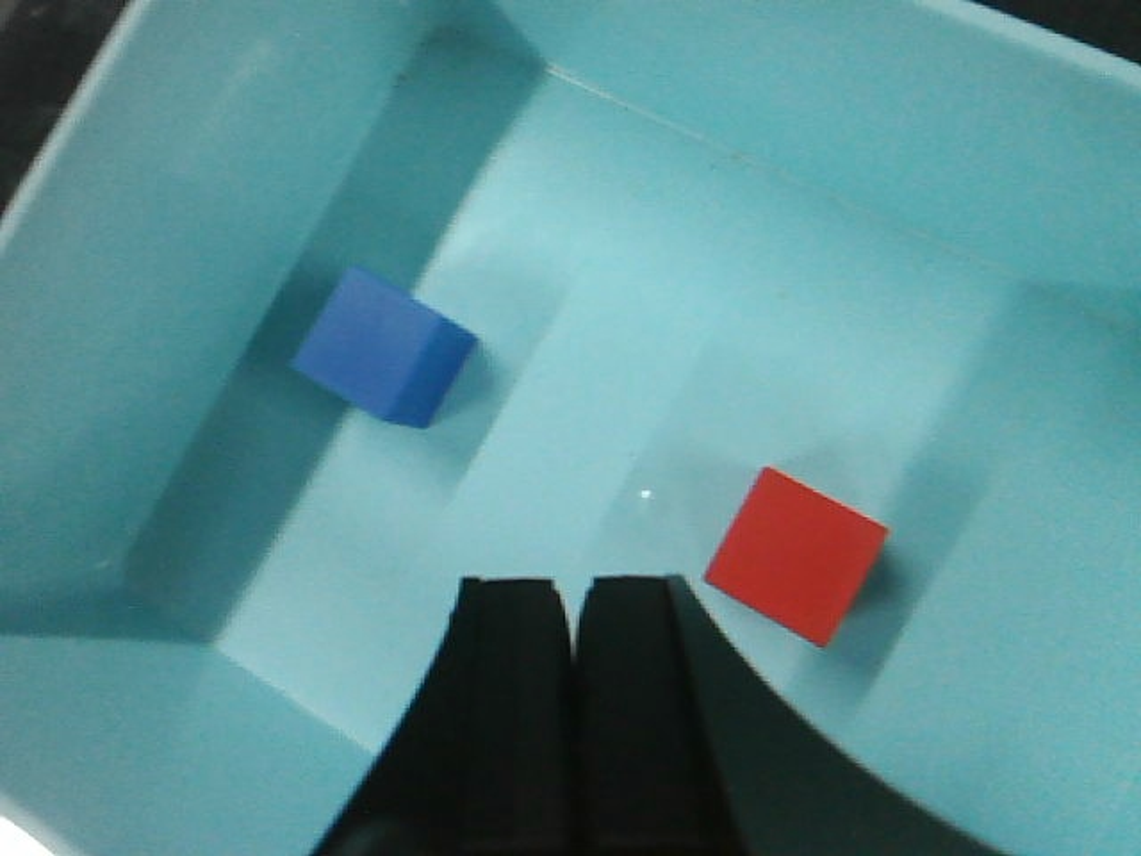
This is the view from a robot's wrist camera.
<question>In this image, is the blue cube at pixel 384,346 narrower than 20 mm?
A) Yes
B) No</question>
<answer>B</answer>
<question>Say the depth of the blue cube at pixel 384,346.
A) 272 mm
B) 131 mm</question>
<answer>A</answer>
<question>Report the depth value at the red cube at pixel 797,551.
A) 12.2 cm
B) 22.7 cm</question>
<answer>B</answer>
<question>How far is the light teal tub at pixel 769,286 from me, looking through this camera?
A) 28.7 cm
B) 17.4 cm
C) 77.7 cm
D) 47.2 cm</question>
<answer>A</answer>
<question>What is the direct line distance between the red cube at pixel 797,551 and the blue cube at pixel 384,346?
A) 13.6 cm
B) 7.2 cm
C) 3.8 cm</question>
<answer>A</answer>
